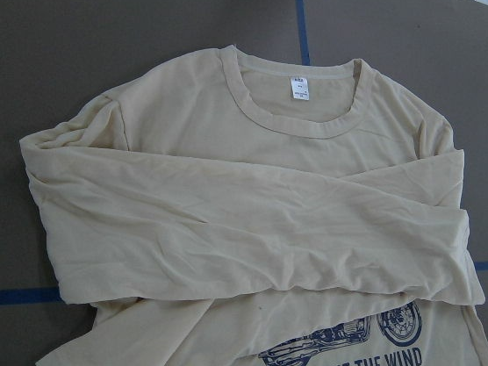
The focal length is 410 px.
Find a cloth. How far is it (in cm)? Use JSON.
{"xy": [231, 218], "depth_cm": 35.7}
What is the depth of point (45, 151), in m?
0.298
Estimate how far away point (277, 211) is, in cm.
37.8
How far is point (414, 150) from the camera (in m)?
0.478
